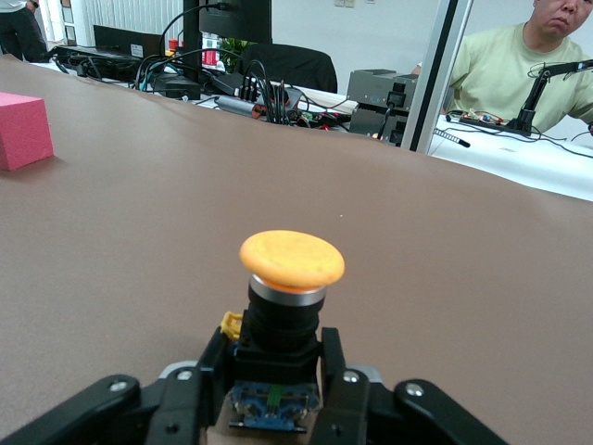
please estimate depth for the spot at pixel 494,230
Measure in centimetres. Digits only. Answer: 36.1
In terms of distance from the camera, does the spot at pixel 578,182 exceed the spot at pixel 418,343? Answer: Yes
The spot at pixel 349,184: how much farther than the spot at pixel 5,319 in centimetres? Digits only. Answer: 24.1
